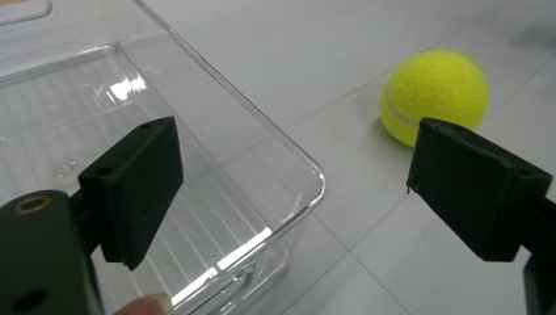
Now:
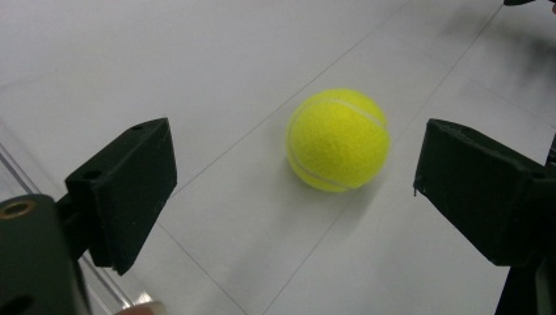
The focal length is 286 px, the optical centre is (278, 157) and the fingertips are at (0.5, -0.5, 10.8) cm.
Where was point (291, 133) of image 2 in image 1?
[391, 85]
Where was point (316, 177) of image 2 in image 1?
[415, 124]
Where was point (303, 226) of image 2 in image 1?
[393, 178]
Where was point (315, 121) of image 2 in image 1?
[419, 70]
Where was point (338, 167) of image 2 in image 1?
[440, 111]
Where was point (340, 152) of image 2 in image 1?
[443, 97]
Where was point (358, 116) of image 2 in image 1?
[463, 67]
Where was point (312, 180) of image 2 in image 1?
[409, 130]
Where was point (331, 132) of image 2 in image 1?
[436, 78]
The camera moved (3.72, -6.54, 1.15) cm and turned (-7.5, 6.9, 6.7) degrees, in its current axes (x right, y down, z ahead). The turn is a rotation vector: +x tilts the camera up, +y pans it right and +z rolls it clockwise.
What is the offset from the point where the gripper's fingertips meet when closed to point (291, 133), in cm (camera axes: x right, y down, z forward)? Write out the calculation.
In image 1: (391, 85)
Lens distortion: small
Without the rotation = (391, 85) rotated by (7.5, -6.9, -6.7) degrees = (346, 36)
Shift in y = 36 − 133 = -97 px
Pixels from centre = 36 − 157 = -121 px
Depth = (focal length × move down − pixels from centre × move ahead) / shift = (286 × (-6.54) − (-121) × 1.15) / (-97) = (-1870.44 − (-139.15)) / (-97) = -1731.29 / (-97) = 17.8 cm
Right of the camera = (x − centre x) × depth / focal length = (291 − 278) × 17.8 / 286 = 0.8 cm
Down from the camera = (y − centre y) × depth / focal length = (133 − 157) × 17.8 / 286 = -1.5 cm
From the fingertips = (right, down, depth) − fingertips = (0.8, -1.5, 17.8) − (0.5, -0.5, 10.8) = (0.3, -1.0, 7.0) cm
Between the fingers? no
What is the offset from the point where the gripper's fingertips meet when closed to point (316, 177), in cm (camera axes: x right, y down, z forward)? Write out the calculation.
In image 1: (415, 124)
Lens distortion: small
Without the rotation = (415, 124) rotated by (7.5, -6.9, -6.7) degrees = (371, 74)
Shift in y = 74 − 177 = -103 px
Pixels from centre = 74 − 157 = -83 px
Depth = (focal length × move down − pixels from centre × move ahead) / shift = (286 × (-6.54) − (-83) × 1.15) / (-103) = (-1870.44 − (-95.45)) / (-103) = -1774.99 / (-103) = 17.2 cm
Right of the camera = (x − centre x) × depth / focal length = (316 − 278) × 17.2 / 286 = 2.3 cm
Down from the camera = (y − centre y) × depth / focal length = (177 − 157) × 17.2 / 286 = 1.2 cm
From the fingertips = (right, down, depth) − fingertips = (2.3, 1.2, 17.2) − (0.5, -0.5, 10.8) = (1.8, 1.7, 6.4) cm
Between the fingers? no
